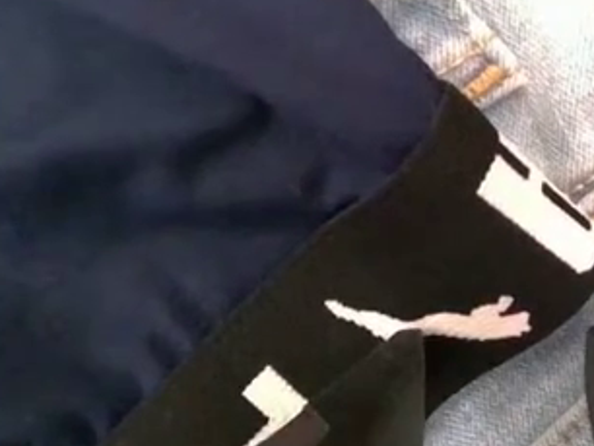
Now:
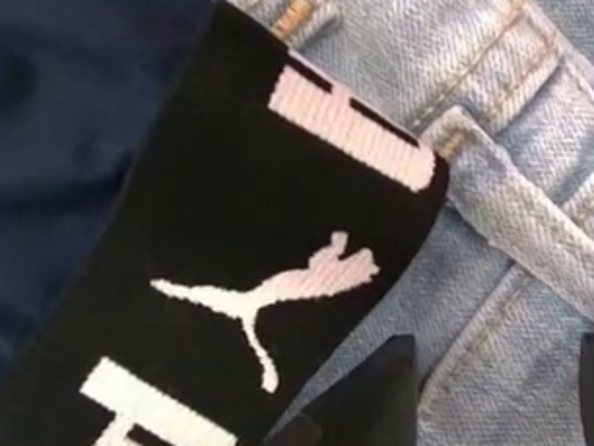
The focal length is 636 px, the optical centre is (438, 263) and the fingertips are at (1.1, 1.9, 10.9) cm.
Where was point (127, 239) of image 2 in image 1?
[310, 263]
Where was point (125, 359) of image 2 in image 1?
[286, 369]
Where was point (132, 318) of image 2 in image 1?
[301, 332]
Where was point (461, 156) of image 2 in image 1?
out of view
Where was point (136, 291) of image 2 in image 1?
[310, 308]
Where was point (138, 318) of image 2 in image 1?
[307, 332]
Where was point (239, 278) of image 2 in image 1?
[404, 309]
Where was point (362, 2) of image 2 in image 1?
[548, 74]
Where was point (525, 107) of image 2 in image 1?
out of view
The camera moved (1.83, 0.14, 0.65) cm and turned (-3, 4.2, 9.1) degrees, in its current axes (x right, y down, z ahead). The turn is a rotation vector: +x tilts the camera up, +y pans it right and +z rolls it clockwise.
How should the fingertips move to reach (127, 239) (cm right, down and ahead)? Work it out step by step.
Same point in image 1: (310, 263)
Lens distortion: small
Without the rotation = (310, 263) rotated by (3, -4.2, -9.1) degrees = (260, 254)
Disparity in x = 260 − 127 = 133 px
Pixels from centre = 260 − 438 = -178 px
Depth = (focal length × move right − pixels from centre × move ahead) ÷ disparity = (636 × 1.83 − (-178) × 0.65) ÷ 133 = (1163.88 − (-115.7)) ÷ 133 = 1279.58 ÷ 133 = 9.6 cm
Right of the camera = (x − centre x) × depth ÷ focal length = (127 − 438) × 9.6 ÷ 636 = -4.7 cm
Down from the camera = (y − centre y) × depth ÷ focal length = (239 − 263) × 9.6 ÷ 636 = -0.4 cm
From the fingertips = (right, down, depth) − fingertips = (-4.7, -0.4, 9.6) − (1.1, 1.9, 10.9) = (-5.8, -2.3, -1.3) cm
If I closed now, would that point be between the fingertips? no
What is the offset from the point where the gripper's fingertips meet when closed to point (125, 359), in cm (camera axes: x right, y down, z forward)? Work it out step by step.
Same point in image 1: (286, 369)
Lens distortion: small
Without the rotation = (286, 369) rotated by (3, -4.2, -9.1) degrees = (254, 363)
Disparity in x = 254 − 125 = 129 px
Pixels from centre = 254 − 438 = -184 px
Depth = (focal length × move right − pixels from centre × move ahead) ÷ disparity = (636 × 1.83 − (-184) × 0.65) ÷ 129 = (1163.88 − (-119.6)) ÷ 129 = 1283.48 ÷ 129 = 9.9 cm
Right of the camera = (x − centre x) × depth ÷ focal length = (125 − 438) × 9.9 ÷ 636 = -4.9 cm
Down from the camera = (y − centre y) × depth ÷ focal length = (359 − 263) × 9.9 ÷ 636 = 1.5 cm
From the fingertips = (right, down, depth) − fingertips = (-4.9, 1.5, 9.9) − (1.1, 1.9, 10.9) = (-6.0, -0.4, -1.0) cm
If I closed now, would that point be between the fingertips? no
